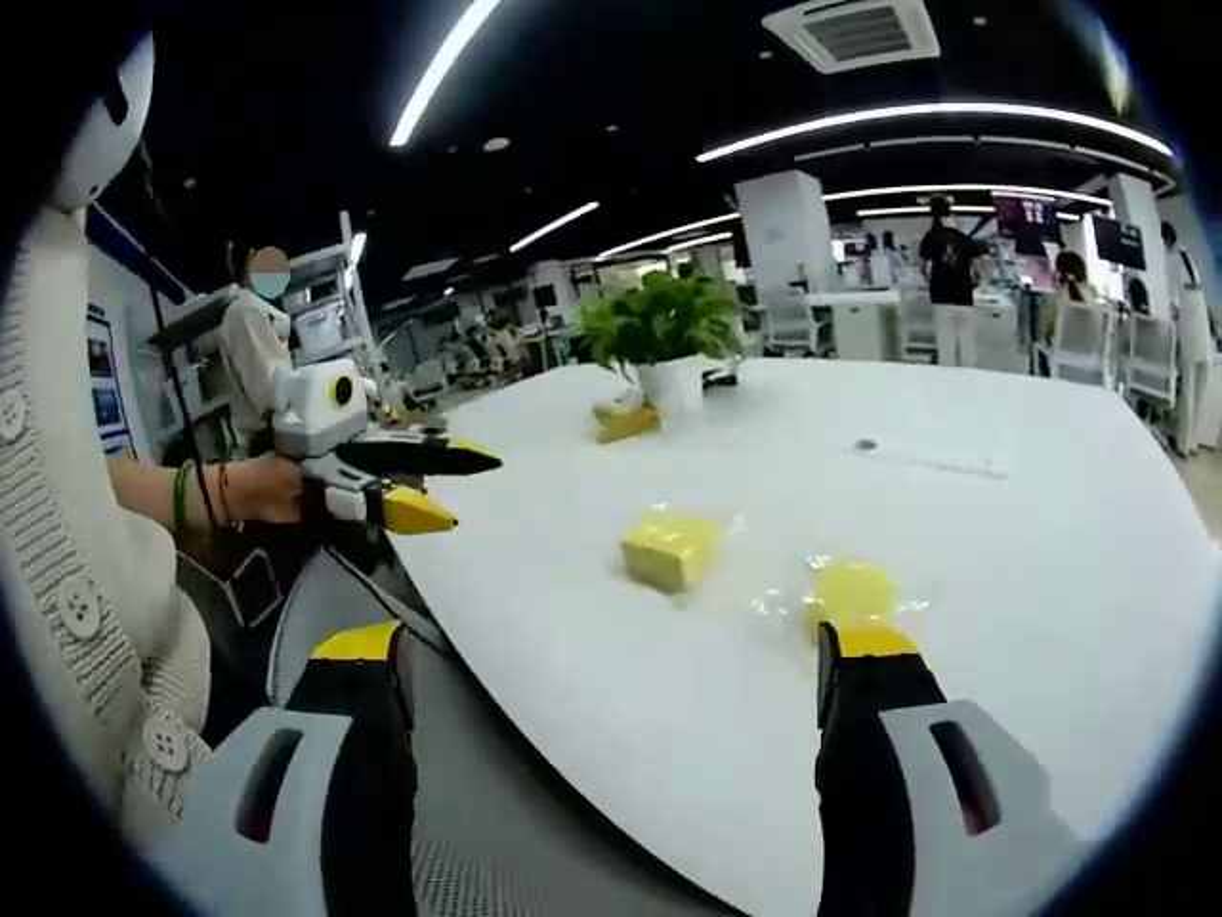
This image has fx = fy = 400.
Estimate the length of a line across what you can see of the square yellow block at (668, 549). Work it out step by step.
Physical size ≈ 9.4 cm
Opposite edges: (625, 535), (710, 563)
Size in the image = √((710 - 625)² + (563 - 535)²) = 89 px
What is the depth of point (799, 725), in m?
0.211
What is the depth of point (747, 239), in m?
4.604
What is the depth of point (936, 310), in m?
1.935
